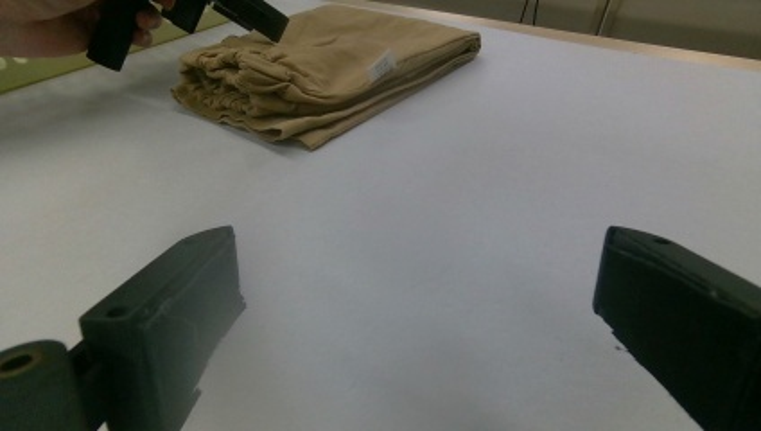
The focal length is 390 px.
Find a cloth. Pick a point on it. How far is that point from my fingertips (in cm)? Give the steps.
Where the fingertips would meet: pixel (410, 238), depth ≈ 11.2 cm
Cloth: pixel (332, 69), depth ≈ 28.5 cm
Ahead = object depth − fingertip depth = 28.5 − 11.2 = 17.3 cm
Right of the fingertips ≈ -4.3 cm
Down from the fingertips ≈ -11.3 cm
Straight-line distance = √(ahead² + right² + down²) = √(17.3² + (-4.3)² + (-11.3)²) = 21.1 cm
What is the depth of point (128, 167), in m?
0.241
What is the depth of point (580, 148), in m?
0.243
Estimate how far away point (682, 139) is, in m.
0.247
